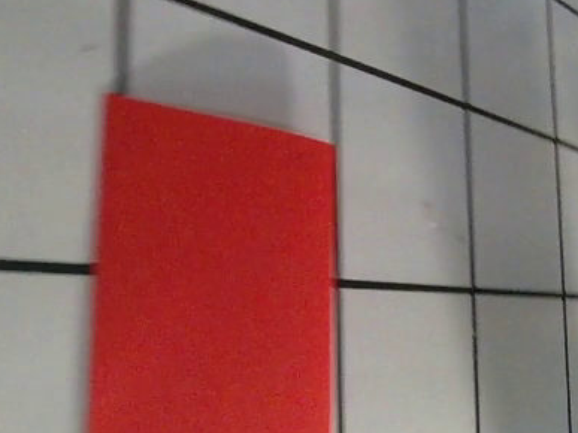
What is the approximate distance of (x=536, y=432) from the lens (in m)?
0.338

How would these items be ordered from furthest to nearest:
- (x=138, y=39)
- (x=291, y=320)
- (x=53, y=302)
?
(x=291, y=320) → (x=138, y=39) → (x=53, y=302)

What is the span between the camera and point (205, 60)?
0.222 metres

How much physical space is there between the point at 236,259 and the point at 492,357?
0.174 metres

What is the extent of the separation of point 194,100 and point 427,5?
0.535 feet

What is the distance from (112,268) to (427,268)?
0.164 m

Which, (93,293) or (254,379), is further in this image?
(254,379)

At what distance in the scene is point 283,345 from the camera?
0.226 m

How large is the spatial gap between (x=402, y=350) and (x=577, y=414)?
176 mm

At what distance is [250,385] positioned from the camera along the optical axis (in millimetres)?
213

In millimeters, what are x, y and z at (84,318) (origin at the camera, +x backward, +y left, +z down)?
(-177, 63, 32)

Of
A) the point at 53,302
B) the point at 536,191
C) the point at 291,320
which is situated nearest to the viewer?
the point at 53,302

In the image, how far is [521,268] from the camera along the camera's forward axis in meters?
0.350

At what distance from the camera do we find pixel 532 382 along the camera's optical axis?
342 mm

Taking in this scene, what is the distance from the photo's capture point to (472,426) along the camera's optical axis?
11.76 inches

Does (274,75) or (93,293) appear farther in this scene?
(274,75)

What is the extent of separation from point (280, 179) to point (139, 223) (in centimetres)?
6.5

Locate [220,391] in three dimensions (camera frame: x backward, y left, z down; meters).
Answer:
(-0.204, 0.024, 0.062)

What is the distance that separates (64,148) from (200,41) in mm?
70

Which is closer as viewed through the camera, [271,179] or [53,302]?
[53,302]

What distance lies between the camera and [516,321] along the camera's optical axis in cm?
33.8

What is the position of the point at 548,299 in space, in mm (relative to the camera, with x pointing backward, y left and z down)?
(-365, -158, 51)

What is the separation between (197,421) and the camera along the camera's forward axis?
0.645 ft
